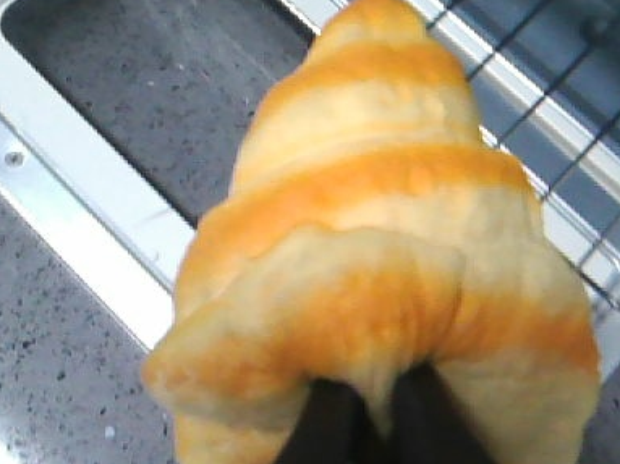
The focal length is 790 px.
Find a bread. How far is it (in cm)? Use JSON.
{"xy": [376, 244], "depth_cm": 11.6}
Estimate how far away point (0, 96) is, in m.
0.29
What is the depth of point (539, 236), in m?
0.13
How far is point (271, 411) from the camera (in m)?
0.11
